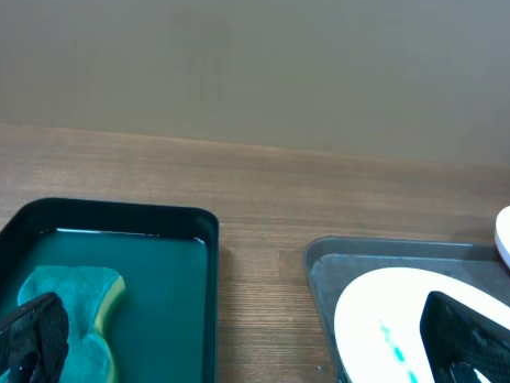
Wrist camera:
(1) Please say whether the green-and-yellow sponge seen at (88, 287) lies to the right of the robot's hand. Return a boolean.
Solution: False
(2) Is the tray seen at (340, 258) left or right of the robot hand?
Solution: With respect to the fingers, the tray seen at (340, 258) is located on the right.
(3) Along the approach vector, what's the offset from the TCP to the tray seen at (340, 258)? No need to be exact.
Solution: The axial distance from the jaws to the tray seen at (340, 258) is 24 centimetres.
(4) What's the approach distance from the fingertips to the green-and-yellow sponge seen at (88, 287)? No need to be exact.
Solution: Counting only the direction the gripper points, the green-and-yellow sponge seen at (88, 287) is ahead of the jaw tips by 14 centimetres.
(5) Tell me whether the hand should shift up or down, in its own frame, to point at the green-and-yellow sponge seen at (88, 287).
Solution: In gripper coordinates, pointing straight at the green-and-yellow sponge seen at (88, 287) requires the gripper to move down.
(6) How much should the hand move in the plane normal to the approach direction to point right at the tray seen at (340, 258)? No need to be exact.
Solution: The alignment correction needed for the tray seen at (340, 258) in the end effector's frame is 10 centimetres to the right and 17 centimetres down.
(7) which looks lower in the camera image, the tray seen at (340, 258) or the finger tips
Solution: In the camera image, the finger tips appear lower than the tray seen at (340, 258).
